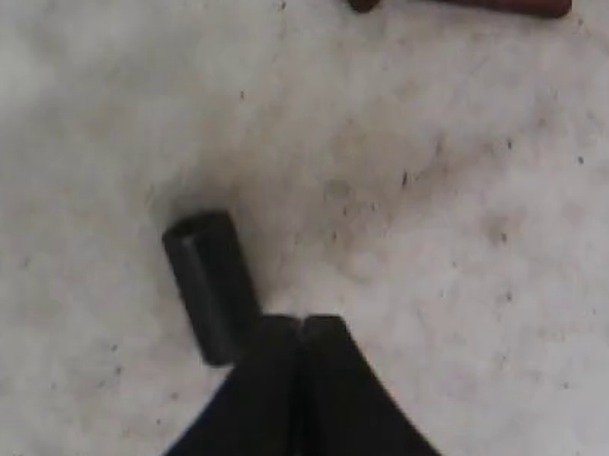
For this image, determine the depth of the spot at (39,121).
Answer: 6.5 in
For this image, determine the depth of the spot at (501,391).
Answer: 8.9 in
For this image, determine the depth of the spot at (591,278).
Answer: 9.0 in
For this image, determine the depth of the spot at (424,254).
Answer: 8.2 in
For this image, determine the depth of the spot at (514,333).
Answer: 8.8 in
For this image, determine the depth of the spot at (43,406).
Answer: 7.2 in
